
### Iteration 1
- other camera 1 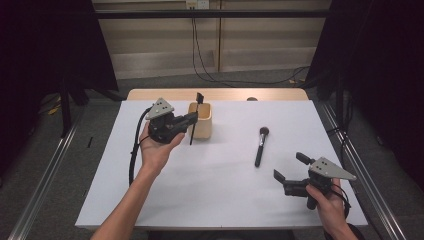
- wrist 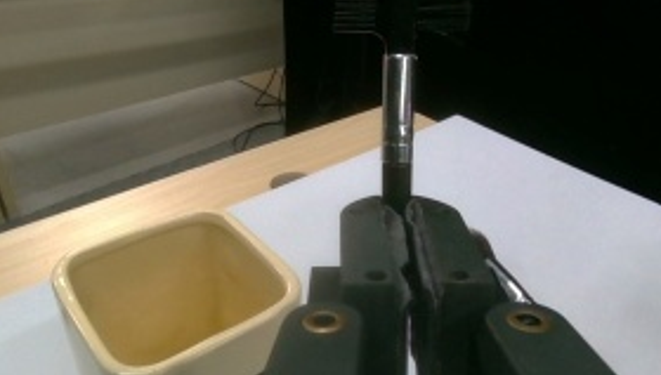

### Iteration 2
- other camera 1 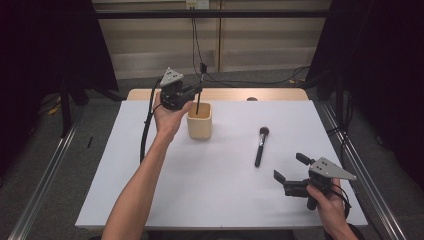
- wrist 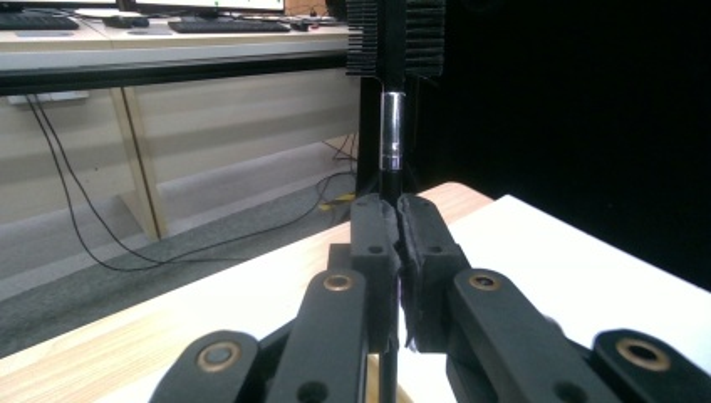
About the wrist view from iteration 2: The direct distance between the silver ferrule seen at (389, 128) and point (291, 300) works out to 1 ft.
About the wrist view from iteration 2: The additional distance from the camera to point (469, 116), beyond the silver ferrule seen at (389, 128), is 4 ft.
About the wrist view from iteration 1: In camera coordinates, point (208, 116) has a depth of 6 ft.
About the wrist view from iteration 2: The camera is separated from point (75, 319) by 4 ft.
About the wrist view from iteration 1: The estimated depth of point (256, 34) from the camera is 6 ft.
